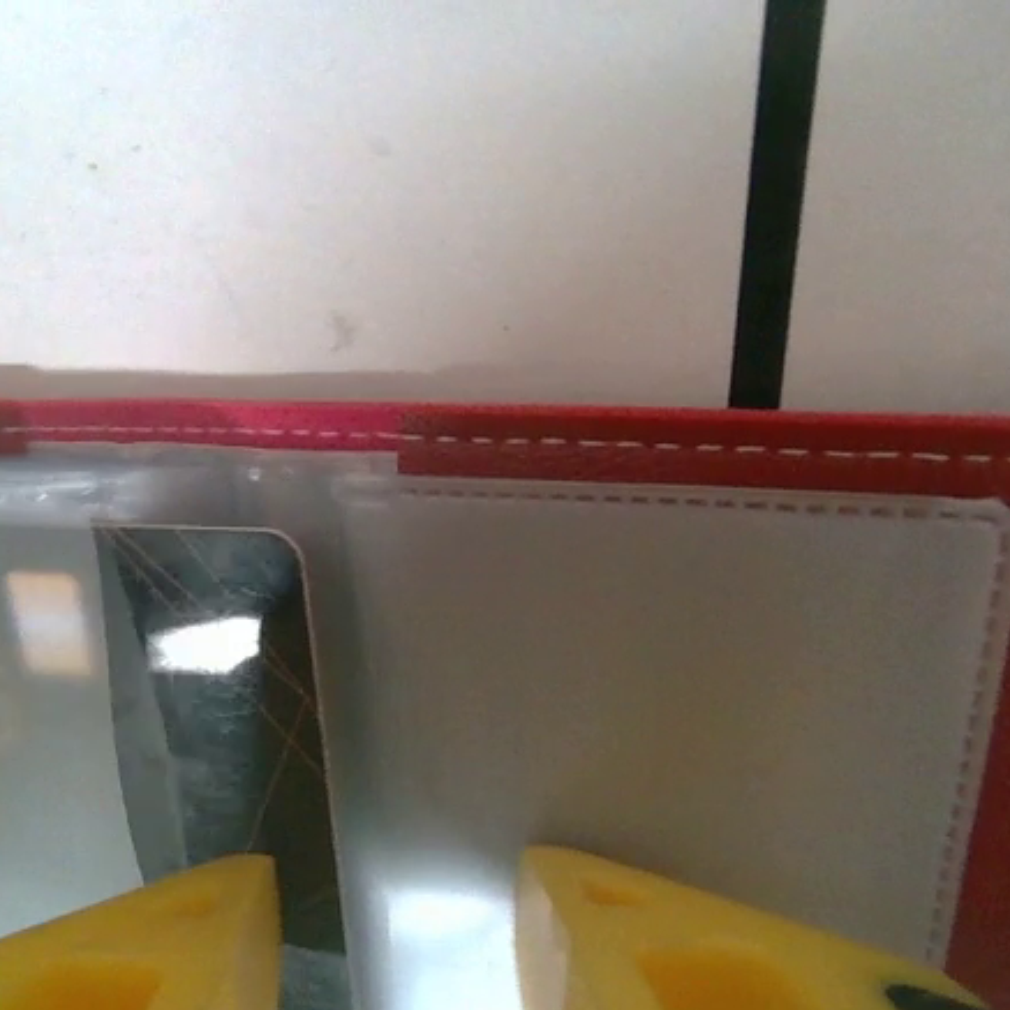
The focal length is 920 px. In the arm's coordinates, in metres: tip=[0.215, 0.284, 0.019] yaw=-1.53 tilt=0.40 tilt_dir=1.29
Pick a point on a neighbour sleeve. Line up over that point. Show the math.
Neighbour sleeve: at (678, 694)
Going straight down, the gripper lands at: (412, 872)
Offset right in the picture ≈ 0.025 m
Offset up in the picture ≈ 0.025 m
Picture right, in the arm's axes = (cos(yaw), sin(yaw)) = (cos(-1.53), sin(-1.53)) = (0.041, -0.999)
Picture up, in the arm's axes = (-sin(yaw), cos(yaw)) = (0.999, 0.041)
Move = offset right * picture right + offset up * picture up = 0.025 * (0.041, -0.999) + 0.025 * (0.999, 0.041) = (0.026, -0.024) m
New position = tip + move = (0.215, 0.284) + (0.026, -0.024) = (0.241, 0.260) m
Length of the move = sqrt(0.026^2 + (-0.024)^2) = 0.035 m
Lined up before the move (within 0.02 m)? 0.035 >= 0.02, so no
